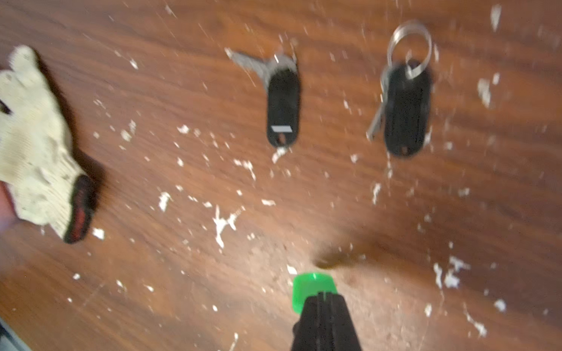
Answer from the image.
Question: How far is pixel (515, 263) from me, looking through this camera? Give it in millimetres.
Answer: approx. 116 millimetres

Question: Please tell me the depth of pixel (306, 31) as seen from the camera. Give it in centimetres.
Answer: approx. 16.9 centimetres

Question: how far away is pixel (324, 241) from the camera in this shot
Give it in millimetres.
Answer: approx. 160 millimetres

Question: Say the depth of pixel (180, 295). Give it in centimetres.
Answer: approx. 21.2 centimetres

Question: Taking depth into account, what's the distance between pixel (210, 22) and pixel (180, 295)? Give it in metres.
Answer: approx. 0.201 metres

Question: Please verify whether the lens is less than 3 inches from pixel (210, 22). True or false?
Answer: false

